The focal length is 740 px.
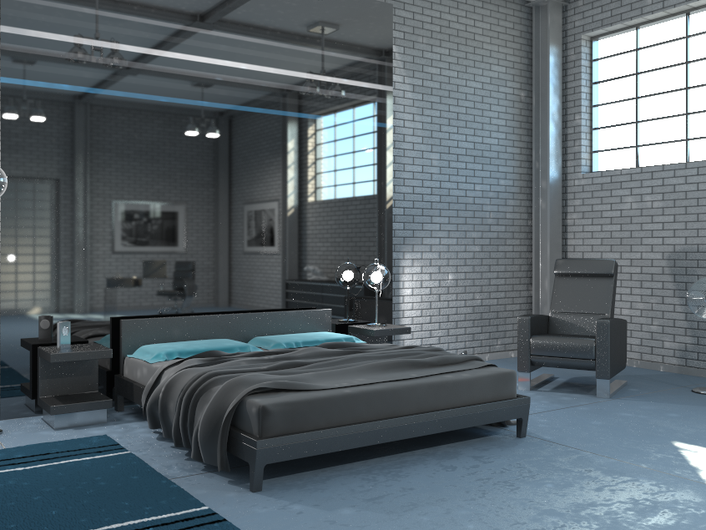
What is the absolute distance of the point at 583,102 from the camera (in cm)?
800

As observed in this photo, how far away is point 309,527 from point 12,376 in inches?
116

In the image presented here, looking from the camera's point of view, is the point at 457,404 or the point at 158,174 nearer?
the point at 457,404

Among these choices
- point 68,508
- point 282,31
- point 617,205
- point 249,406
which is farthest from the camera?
point 617,205

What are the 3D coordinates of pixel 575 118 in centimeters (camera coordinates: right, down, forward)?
(242, -160, 805)

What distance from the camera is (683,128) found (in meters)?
7.23

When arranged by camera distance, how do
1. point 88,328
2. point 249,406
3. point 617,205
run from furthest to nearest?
1. point 617,205
2. point 88,328
3. point 249,406

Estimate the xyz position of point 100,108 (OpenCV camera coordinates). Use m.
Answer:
(-1.86, -1.16, 5.43)

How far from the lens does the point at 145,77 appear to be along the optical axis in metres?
5.61

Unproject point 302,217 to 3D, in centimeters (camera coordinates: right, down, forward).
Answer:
(-44, -41, 643)

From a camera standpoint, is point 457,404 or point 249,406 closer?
point 249,406

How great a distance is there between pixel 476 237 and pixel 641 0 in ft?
9.41

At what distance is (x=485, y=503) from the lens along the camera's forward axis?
136 inches

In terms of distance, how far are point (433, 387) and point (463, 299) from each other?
353 centimetres

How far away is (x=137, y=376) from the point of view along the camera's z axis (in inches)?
203

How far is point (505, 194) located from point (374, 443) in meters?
4.68

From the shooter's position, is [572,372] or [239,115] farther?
[572,372]

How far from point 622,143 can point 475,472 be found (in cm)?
504

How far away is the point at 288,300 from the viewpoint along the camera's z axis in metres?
6.36

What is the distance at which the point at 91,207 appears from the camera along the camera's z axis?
541 cm

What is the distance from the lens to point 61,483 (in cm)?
370

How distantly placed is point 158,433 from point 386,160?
11.1 feet

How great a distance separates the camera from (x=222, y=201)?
6.00 m
